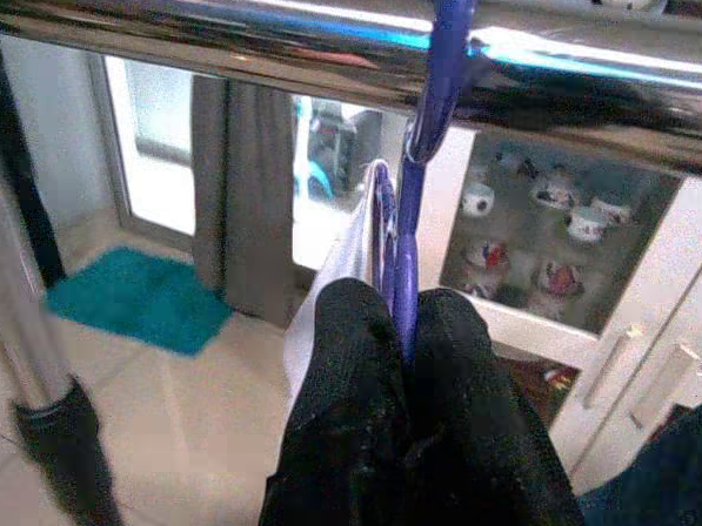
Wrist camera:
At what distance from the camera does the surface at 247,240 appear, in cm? 103.9 cm
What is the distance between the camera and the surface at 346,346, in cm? 7.0 cm
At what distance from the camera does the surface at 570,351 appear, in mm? 663 mm
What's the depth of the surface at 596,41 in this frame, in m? 0.083 m
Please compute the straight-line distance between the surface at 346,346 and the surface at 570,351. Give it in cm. 68.0 cm
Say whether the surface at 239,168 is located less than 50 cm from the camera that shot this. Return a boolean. False
